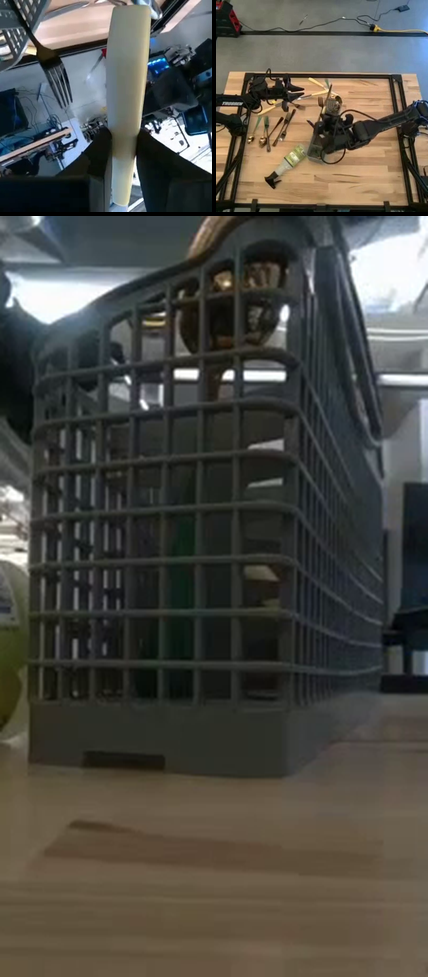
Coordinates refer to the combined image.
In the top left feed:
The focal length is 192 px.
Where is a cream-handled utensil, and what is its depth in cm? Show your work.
Pixel: (126, 88)
Opposite edges: (106, 107), (142, 109)
Size in pixels = √((142 - 106)² + (109 - 107)²) = 36 px
Physical size ≈ 1.8 cm
Depth = focal length · physical size / size in pixels = 192 · 1.8 / 36 = 9.6 cm
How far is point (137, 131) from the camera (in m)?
0.098
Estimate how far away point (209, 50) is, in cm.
22.4
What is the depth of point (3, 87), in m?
2.185
